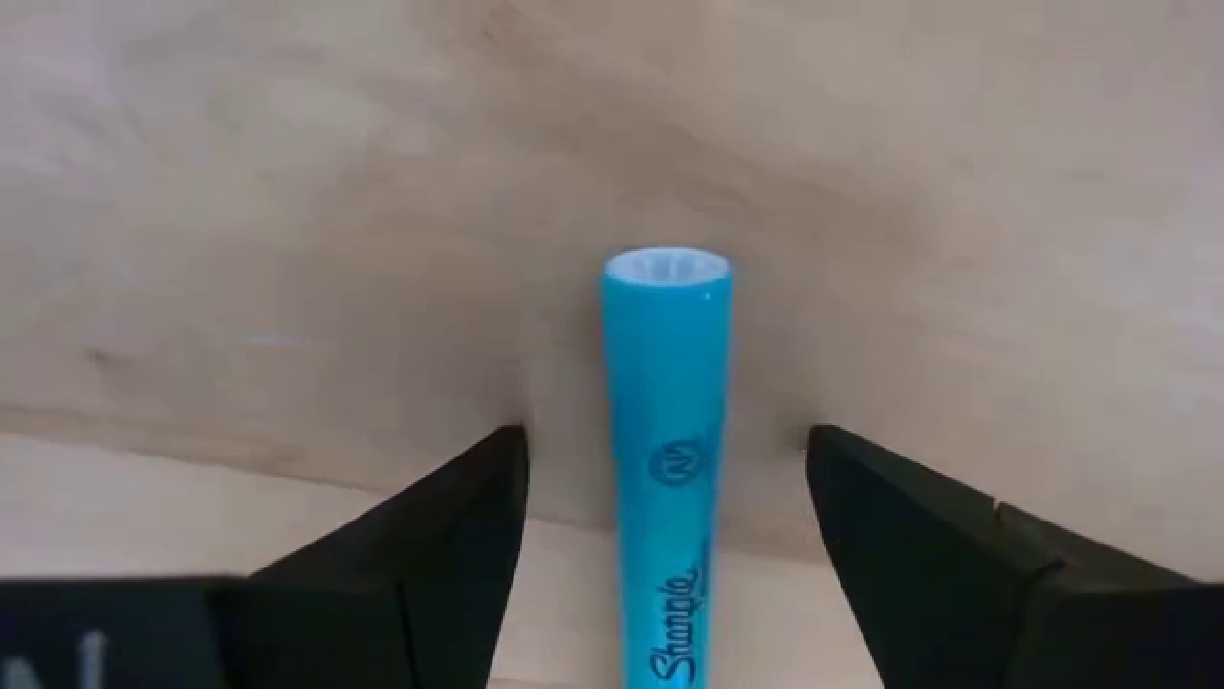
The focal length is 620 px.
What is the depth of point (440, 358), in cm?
10.5
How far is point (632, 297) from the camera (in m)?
0.09
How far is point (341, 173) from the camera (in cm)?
9.0
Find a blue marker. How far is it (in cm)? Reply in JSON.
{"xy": [670, 284], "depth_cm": 8.6}
